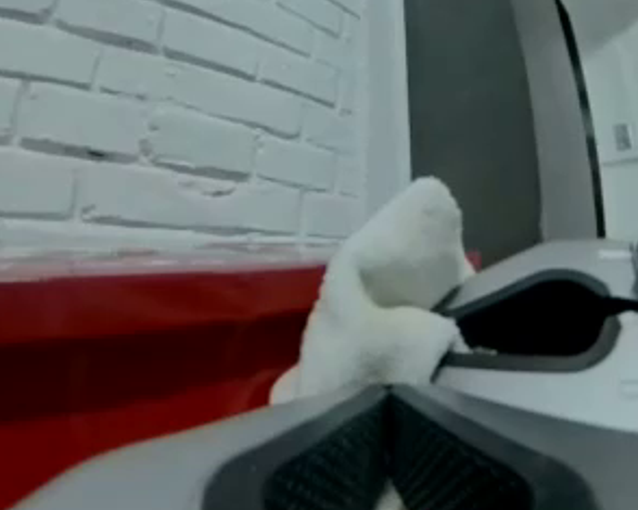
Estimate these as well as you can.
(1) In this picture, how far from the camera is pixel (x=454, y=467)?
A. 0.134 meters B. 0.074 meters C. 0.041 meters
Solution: B
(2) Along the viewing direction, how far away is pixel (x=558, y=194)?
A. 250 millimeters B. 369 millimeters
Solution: B
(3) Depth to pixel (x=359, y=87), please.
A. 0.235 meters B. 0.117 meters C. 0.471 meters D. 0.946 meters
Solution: C
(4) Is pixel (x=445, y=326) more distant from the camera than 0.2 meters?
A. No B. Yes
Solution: A
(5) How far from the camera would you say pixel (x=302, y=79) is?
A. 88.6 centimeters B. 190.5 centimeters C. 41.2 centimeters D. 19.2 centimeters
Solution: C
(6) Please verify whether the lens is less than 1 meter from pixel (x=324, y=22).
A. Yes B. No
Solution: A
